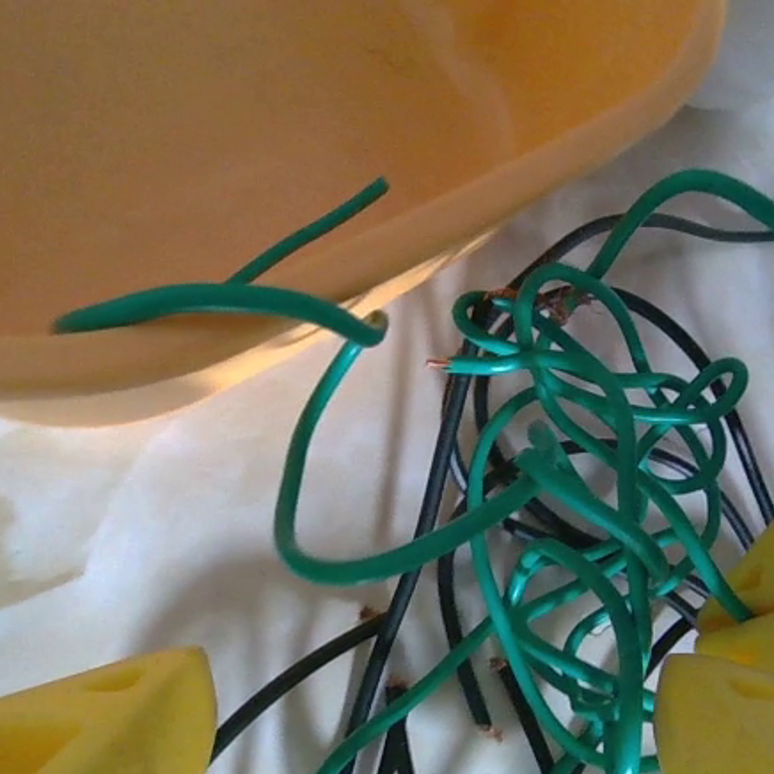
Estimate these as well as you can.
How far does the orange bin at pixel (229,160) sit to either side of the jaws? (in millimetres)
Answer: Left: 44 mm
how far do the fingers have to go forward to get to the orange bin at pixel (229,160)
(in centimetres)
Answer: 8.9 cm
